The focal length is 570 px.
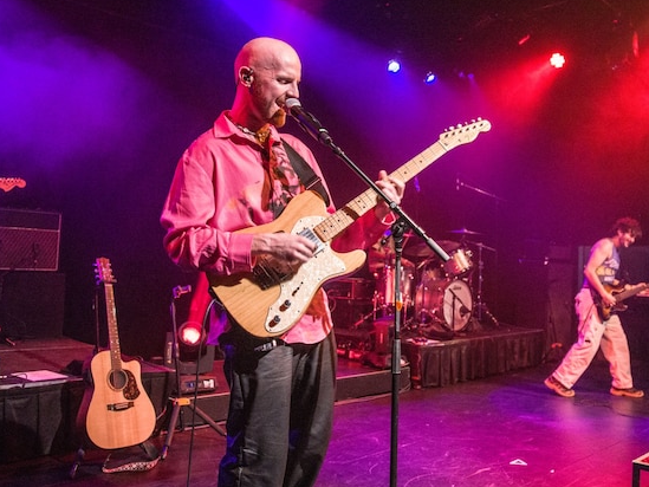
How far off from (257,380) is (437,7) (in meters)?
7.31

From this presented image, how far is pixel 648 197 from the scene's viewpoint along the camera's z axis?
10947 millimetres

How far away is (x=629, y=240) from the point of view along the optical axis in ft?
25.6

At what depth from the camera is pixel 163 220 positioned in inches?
90.0

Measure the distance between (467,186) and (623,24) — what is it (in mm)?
3663

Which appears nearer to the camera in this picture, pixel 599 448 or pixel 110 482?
pixel 110 482

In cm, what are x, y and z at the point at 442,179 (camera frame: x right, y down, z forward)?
(245, -133, 1164)

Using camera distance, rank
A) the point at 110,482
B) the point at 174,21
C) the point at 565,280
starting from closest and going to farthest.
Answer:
the point at 110,482, the point at 174,21, the point at 565,280

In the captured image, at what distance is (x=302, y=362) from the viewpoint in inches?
94.8

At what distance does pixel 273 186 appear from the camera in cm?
252

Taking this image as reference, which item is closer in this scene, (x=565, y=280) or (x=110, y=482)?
(x=110, y=482)

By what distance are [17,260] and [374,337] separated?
4913 millimetres

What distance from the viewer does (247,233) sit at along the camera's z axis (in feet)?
7.48

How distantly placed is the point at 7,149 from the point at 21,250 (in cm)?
132

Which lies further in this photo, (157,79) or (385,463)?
(157,79)

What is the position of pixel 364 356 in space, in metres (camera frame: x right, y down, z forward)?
(0.59, 1.62, 8.21)

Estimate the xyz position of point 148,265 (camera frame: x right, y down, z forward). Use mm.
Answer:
(-2381, 297, 7973)

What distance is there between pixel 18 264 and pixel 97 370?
12.9ft

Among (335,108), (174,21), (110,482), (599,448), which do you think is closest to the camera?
(110,482)

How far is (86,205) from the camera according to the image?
8.04 m

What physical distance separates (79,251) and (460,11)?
6.41 metres

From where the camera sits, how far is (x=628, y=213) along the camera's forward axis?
11165mm

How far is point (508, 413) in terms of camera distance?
22.0 feet
